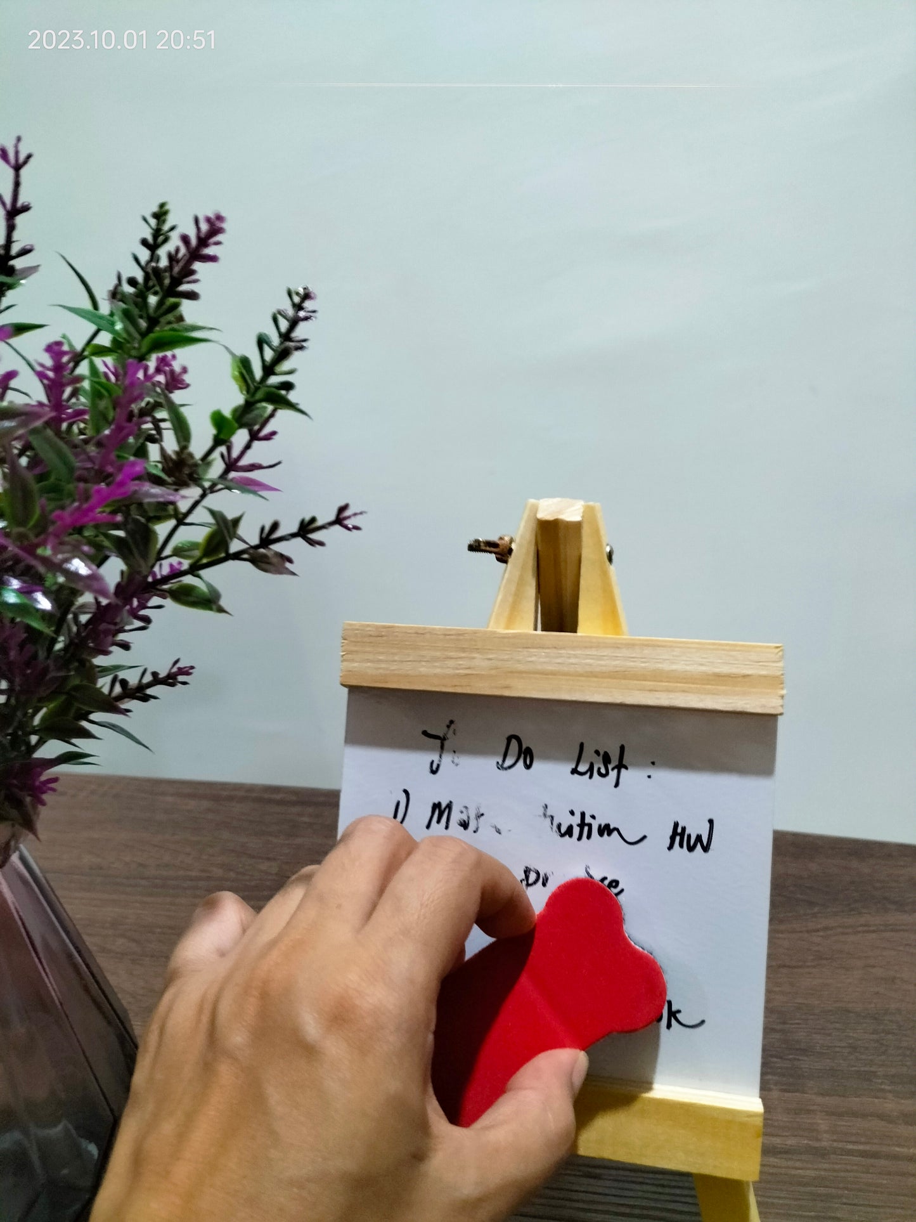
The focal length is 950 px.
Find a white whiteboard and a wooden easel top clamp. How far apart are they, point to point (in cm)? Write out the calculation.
White whiteboard: pixel (603, 842), depth ≈ 32.6 cm
Wooden easel top clamp: pixel (565, 633), depth ≈ 33.1 cm
Difference across the image ≈ 7.2 cm
Depth difference = 33.1 - 32.6 = 0.5 cm
Total distance = sqrt(difference across the image^2 + depth difference^2) = sqrt(7.2^2 + 0.5^2) = 7.2 cm
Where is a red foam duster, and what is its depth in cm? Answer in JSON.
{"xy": [540, 996], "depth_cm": 30.8}
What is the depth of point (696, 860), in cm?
32.1
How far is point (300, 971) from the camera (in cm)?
25.3
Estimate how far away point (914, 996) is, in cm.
44.1
